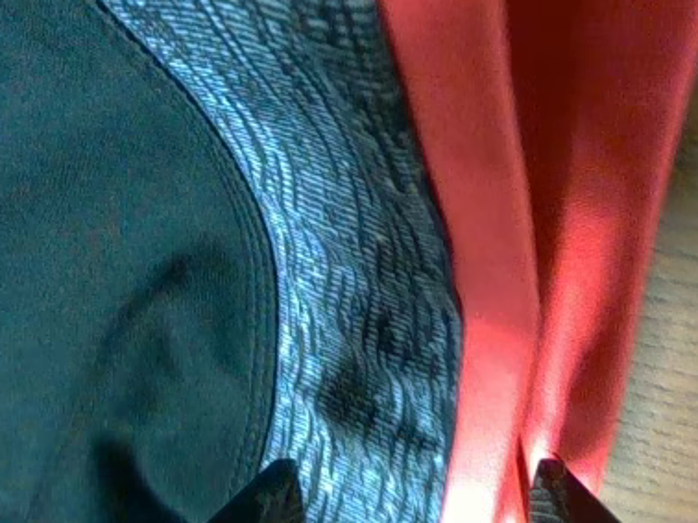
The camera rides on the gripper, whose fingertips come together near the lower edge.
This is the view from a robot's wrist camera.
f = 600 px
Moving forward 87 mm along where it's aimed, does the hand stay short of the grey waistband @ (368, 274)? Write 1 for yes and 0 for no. 0
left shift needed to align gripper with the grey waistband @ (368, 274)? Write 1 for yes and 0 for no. 1
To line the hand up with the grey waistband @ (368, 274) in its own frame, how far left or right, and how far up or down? left: 11 mm, up: 20 mm
